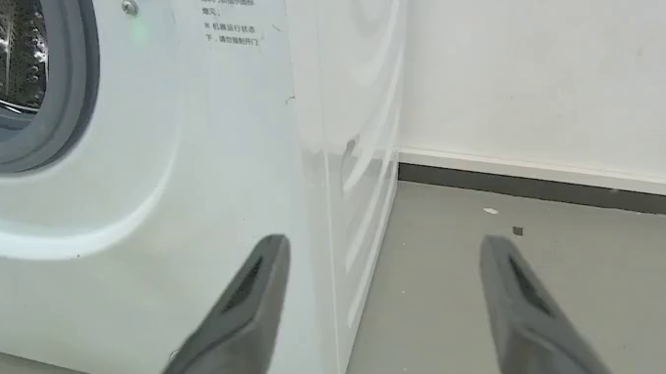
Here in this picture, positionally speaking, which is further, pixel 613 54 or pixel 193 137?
pixel 613 54

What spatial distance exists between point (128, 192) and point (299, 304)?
0.160 m

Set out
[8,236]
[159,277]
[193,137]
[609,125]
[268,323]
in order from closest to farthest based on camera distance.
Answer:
1. [268,323]
2. [193,137]
3. [159,277]
4. [8,236]
5. [609,125]

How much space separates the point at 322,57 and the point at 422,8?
1.540ft

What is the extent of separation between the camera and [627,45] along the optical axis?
675 mm

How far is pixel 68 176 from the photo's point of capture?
40.6 centimetres

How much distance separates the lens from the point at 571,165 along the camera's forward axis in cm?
80.2

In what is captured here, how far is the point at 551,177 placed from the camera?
32.12 inches

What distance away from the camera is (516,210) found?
833mm

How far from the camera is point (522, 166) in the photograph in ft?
2.693

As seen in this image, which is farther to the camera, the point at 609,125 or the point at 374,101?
the point at 609,125

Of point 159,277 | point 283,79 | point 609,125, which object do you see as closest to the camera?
point 283,79

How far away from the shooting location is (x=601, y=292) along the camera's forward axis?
678 millimetres

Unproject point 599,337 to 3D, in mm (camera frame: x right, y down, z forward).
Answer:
(366, 206, 617)

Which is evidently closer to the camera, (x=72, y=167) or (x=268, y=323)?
(x=268, y=323)

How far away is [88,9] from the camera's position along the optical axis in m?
0.312

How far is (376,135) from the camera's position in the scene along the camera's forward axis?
0.588 meters

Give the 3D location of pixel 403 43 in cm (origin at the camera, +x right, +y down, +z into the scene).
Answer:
(10.6, -21.4, 73.0)

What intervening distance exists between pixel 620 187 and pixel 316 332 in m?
0.644

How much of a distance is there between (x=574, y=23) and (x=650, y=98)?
0.170m

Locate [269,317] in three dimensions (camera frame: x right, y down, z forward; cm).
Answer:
(-1.2, 2.6, 9.4)

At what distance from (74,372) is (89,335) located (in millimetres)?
137

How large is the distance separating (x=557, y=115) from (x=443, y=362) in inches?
17.29
